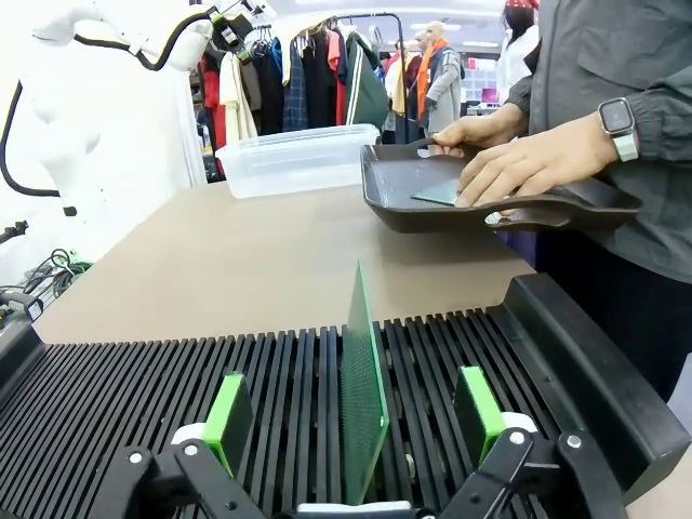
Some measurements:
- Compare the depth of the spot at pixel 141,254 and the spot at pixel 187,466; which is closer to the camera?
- The spot at pixel 187,466
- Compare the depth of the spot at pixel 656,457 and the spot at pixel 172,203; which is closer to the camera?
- The spot at pixel 656,457
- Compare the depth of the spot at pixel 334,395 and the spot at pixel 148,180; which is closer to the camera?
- The spot at pixel 334,395
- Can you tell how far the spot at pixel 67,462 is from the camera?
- 6.7 inches
